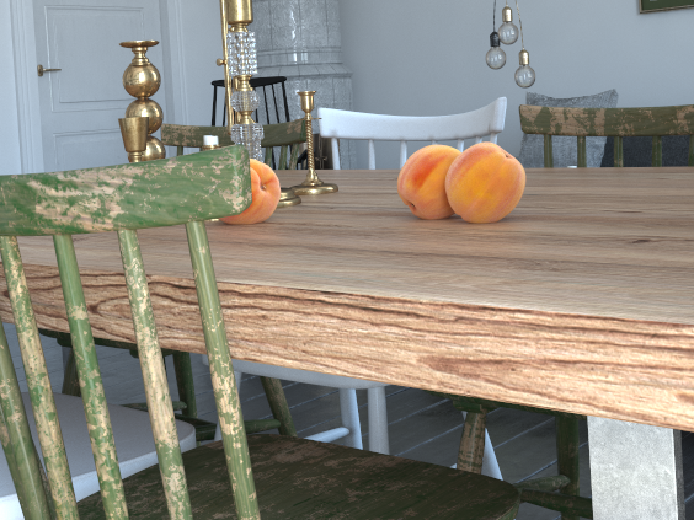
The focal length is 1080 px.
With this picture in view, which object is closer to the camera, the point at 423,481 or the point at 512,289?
the point at 512,289

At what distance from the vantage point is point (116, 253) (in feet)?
3.55

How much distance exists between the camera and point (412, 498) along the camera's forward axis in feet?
3.77

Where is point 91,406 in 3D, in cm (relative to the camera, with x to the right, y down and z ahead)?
(-20, 11, 89)

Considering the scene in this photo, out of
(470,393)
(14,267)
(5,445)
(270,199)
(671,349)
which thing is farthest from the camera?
(270,199)

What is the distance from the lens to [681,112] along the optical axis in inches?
68.3

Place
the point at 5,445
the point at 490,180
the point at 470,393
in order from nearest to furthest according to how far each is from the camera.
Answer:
the point at 470,393 < the point at 5,445 < the point at 490,180

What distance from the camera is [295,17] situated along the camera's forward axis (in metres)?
6.53

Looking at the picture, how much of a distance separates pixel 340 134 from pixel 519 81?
5.50ft

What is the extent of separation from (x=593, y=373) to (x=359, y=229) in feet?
1.82

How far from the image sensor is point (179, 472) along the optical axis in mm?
892

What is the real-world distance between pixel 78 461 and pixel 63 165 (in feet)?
16.4

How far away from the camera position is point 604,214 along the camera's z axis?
1177mm

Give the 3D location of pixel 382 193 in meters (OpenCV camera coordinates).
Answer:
(0.05, -0.10, 1.61)

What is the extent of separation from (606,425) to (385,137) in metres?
1.28

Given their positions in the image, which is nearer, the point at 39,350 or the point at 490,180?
the point at 39,350

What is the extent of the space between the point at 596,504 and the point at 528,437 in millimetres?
1777

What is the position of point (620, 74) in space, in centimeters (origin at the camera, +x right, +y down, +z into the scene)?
(147, -100, 572)

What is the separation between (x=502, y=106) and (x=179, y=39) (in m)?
4.96

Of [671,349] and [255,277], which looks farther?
[255,277]

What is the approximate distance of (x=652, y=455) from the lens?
0.93 metres

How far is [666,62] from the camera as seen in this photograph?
5.53 metres

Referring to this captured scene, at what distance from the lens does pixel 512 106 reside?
6.21 metres
